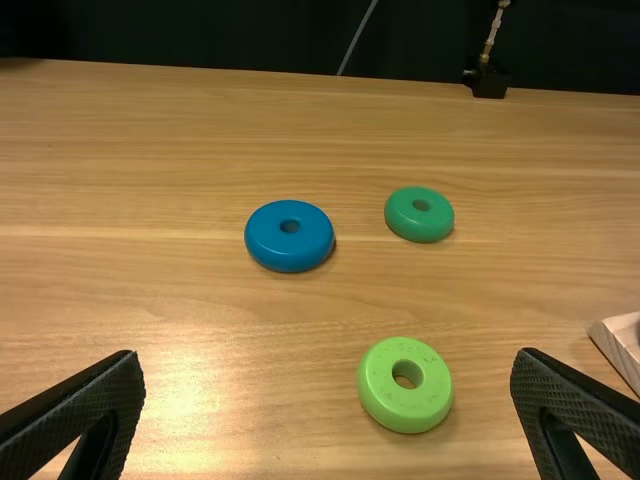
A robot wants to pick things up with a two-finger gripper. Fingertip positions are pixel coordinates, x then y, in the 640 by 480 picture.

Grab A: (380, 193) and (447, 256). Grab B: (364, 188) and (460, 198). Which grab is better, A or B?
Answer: A

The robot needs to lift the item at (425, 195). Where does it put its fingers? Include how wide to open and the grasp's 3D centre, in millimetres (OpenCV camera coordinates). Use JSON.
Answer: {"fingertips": [[372, 206], [464, 233]], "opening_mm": 79, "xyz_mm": [80, -16, 333]}

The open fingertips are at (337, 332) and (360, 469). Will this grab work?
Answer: No

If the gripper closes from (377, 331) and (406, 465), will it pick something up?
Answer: Yes

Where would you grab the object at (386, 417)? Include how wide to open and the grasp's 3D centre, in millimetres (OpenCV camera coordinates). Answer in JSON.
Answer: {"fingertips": [[343, 358], [464, 425]], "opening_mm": 74, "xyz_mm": [44, 85, 219]}

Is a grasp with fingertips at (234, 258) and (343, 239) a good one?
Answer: Yes

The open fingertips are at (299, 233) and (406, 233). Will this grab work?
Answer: No

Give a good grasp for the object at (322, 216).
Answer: [[231, 240], [345, 243]]

